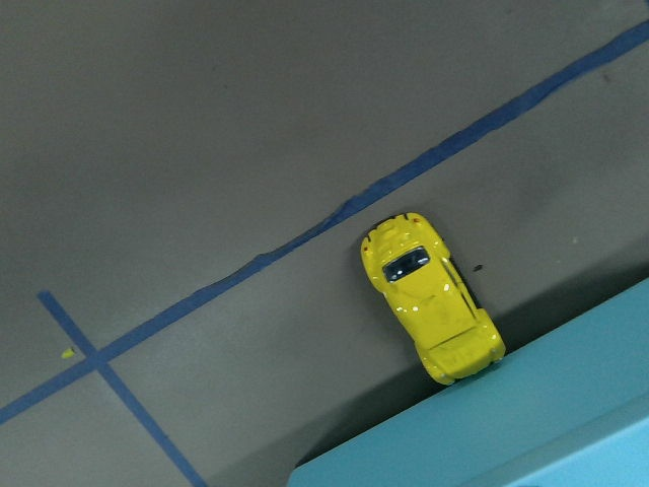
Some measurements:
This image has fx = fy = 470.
the car @ (409, 266) width	4cm
the car @ (409, 266) end-to-end length	10cm
viewer distance to the car @ (409, 266)	25cm
